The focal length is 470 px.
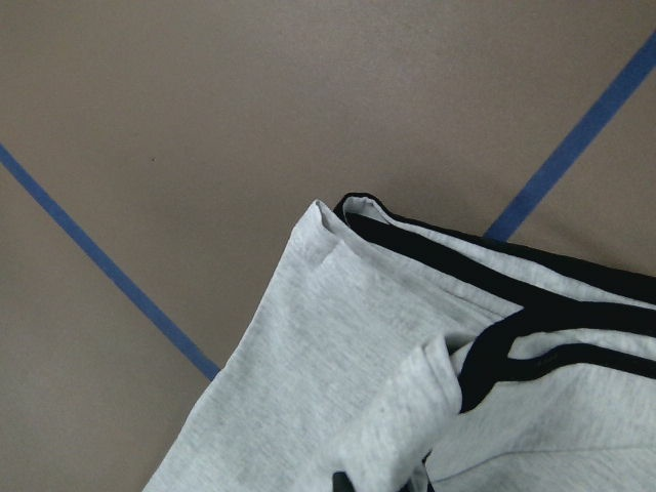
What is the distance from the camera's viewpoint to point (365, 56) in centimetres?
24.6

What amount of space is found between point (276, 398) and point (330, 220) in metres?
0.098

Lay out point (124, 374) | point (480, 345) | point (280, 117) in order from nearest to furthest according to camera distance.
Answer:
point (480, 345)
point (280, 117)
point (124, 374)

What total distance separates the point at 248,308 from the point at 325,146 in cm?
10.0

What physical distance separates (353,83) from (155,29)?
13.6 cm

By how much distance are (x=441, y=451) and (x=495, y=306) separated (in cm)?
6.9

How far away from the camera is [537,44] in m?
0.218

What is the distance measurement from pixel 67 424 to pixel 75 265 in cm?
10.6

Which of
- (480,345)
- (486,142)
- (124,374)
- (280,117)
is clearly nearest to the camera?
(480,345)

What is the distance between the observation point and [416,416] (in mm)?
165

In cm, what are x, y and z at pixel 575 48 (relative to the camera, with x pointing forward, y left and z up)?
(21.3, -11.1, 8.8)

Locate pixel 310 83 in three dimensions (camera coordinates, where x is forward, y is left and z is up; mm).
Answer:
(257, 10, 87)

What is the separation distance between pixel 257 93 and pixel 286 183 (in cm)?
5.5

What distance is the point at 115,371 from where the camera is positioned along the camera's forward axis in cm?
30.1

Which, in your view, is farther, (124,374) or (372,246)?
(124,374)

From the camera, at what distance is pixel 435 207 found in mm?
235

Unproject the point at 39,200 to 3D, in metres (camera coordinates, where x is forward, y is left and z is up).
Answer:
(0.324, 0.199, 0.030)

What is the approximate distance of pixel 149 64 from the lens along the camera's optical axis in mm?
292

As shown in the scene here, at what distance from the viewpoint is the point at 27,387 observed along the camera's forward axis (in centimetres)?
32.6

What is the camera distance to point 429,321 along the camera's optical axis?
0.222 m

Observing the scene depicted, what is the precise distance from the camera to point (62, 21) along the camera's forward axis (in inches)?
12.54

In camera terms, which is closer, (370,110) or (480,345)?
(480,345)

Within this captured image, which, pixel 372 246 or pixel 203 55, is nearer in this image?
pixel 372 246
